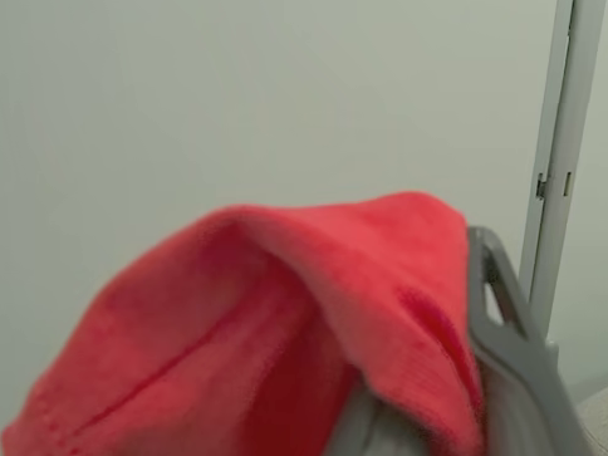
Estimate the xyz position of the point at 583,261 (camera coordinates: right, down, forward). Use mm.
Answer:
(419, 51, 859)

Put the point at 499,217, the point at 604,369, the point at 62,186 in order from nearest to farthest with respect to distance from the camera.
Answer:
the point at 62,186 → the point at 499,217 → the point at 604,369

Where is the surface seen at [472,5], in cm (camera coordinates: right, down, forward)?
(18.6, -24.8, 64.9)

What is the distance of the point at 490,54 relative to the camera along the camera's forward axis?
67.9 centimetres

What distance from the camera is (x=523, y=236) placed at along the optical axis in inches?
31.17

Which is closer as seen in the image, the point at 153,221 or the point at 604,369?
the point at 153,221

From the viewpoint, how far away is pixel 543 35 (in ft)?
2.302

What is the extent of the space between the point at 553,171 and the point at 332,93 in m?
0.358

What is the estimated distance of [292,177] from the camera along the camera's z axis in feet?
2.067

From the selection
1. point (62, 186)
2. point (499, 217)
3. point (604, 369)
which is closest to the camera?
point (62, 186)

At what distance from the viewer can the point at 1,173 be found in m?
0.528

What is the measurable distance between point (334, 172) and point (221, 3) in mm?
197

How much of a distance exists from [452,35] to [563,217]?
32.8cm

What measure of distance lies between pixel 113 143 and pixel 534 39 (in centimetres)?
48.1

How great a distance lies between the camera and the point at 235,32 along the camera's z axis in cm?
56.0

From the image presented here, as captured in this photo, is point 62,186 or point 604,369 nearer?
point 62,186

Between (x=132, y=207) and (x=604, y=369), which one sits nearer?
(x=132, y=207)

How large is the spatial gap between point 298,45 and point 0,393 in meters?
0.401

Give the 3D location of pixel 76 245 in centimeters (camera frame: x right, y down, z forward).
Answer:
(-18.6, 1.4, 56.9)

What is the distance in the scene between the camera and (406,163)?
2.233ft

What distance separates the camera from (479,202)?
2.430 feet

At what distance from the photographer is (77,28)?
512mm

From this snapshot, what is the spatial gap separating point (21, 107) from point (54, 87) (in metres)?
0.028
